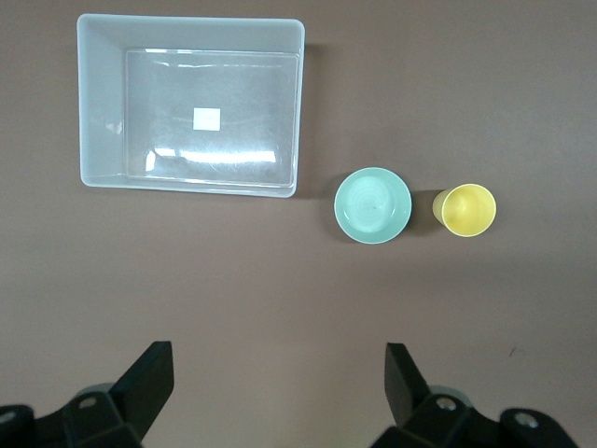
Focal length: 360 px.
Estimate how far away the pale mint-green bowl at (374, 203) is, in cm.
57.8
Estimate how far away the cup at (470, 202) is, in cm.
52.7
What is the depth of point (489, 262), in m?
0.609
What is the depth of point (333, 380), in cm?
65.3
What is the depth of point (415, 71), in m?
0.576
